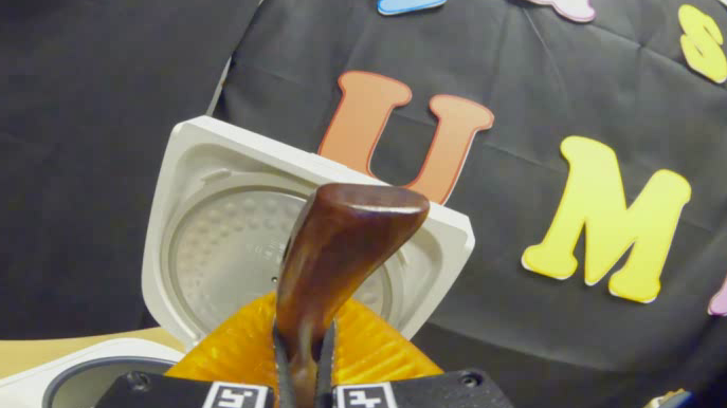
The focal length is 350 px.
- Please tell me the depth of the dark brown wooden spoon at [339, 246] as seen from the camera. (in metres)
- about 0.085 metres
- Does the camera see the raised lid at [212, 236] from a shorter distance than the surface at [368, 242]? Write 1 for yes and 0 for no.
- 0
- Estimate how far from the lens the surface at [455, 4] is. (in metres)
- about 0.618 metres
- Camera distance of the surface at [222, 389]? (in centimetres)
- about 6.7 centimetres
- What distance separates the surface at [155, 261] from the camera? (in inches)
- about 9.6 inches
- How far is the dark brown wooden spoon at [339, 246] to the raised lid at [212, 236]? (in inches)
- about 7.7 inches
